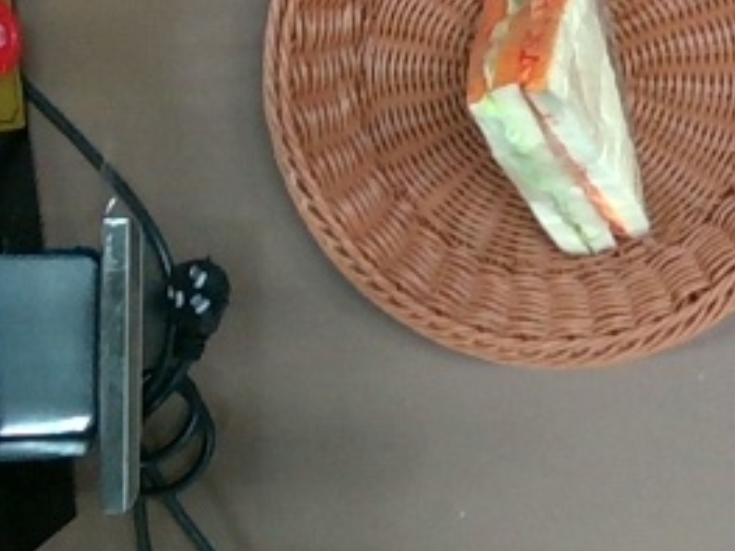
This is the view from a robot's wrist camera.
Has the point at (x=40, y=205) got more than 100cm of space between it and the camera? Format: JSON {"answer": false}
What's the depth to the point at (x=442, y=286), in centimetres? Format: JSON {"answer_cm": 57.6}
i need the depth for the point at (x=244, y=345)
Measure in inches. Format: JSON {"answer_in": 25.3}
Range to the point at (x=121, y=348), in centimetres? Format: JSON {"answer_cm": 56.5}
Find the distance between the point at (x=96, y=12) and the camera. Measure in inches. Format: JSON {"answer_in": 24.7}
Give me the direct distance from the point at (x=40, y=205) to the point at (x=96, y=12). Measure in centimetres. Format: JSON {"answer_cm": 11.4}
